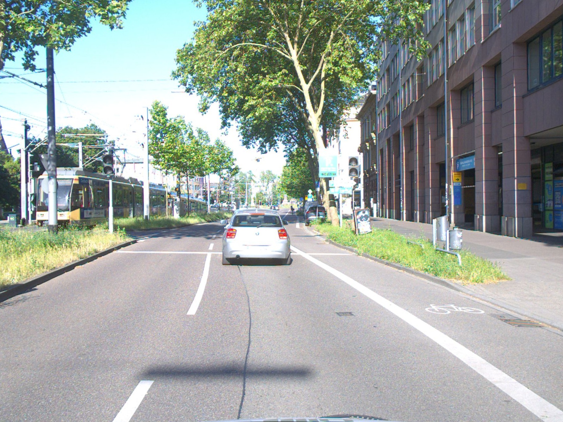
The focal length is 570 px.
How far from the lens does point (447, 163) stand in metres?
32.3

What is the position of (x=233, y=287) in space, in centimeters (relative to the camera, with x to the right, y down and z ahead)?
(-91, 139, 1079)

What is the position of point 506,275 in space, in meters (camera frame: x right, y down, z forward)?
(4.30, 1.18, 10.88)

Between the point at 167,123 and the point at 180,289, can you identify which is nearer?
the point at 180,289

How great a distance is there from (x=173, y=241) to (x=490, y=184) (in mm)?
14263

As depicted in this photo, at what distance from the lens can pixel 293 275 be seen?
12.7 meters

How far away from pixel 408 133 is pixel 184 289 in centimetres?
3896

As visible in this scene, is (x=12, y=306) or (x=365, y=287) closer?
(x=12, y=306)

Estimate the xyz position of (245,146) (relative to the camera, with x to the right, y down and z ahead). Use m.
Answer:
(-3.66, -6.22, 57.49)

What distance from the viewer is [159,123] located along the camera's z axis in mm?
40992

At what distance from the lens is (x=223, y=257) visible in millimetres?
16520

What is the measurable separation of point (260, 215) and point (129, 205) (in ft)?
97.8

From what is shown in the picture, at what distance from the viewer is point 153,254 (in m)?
17.6

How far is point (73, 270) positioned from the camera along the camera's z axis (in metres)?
13.2

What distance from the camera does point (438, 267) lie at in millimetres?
12095

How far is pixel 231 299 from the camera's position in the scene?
9322mm

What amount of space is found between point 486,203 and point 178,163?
29.5 meters

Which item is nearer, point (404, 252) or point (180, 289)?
point (180, 289)

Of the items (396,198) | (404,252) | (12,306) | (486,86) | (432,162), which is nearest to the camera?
(12,306)

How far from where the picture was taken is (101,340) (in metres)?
6.57

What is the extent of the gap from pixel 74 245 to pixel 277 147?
54.4 m

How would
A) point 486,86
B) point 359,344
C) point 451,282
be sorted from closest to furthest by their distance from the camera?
point 359,344, point 451,282, point 486,86

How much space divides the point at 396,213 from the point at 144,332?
154ft
